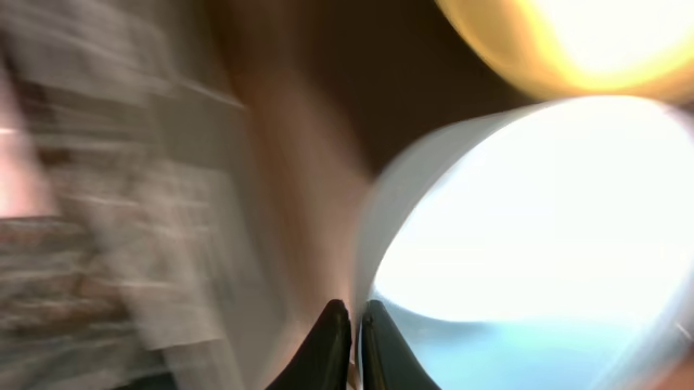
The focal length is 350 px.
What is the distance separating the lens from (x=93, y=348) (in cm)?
22.6

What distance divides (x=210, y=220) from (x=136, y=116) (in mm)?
72

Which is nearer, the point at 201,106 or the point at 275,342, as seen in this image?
the point at 201,106

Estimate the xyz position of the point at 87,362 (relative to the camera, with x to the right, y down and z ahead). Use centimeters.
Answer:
(-17.1, 10.9, 22.7)

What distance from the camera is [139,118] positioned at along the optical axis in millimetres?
198

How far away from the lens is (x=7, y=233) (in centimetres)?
21.5

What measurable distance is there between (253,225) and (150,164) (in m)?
0.069

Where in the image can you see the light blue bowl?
[521,217]

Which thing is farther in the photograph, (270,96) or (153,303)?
(153,303)

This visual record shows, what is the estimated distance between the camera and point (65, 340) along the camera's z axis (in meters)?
0.226

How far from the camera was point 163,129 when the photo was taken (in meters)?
0.199

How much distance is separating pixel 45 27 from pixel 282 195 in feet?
0.511

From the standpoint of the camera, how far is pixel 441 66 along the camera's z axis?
193 millimetres

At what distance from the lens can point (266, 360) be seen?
0.726 ft

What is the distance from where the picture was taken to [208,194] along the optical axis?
20.5cm

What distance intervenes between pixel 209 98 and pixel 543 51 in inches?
7.18

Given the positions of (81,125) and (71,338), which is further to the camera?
(71,338)

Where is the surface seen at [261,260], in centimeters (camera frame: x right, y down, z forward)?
(-5.3, 3.9, 21.3)
